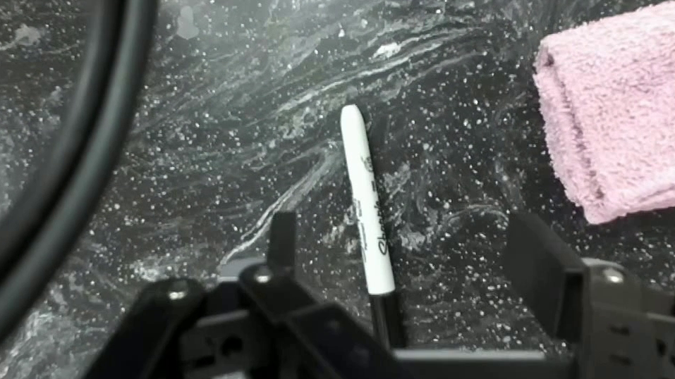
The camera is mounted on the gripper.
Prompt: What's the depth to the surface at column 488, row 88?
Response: 23.6 cm.

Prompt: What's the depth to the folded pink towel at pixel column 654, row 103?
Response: 20.4 cm.

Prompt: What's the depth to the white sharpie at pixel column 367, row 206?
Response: 23.6 cm.

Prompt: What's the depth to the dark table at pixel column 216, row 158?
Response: 25.8 cm.

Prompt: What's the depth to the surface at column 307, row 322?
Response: 9.5 cm.

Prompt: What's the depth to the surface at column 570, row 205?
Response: 23.2 cm.

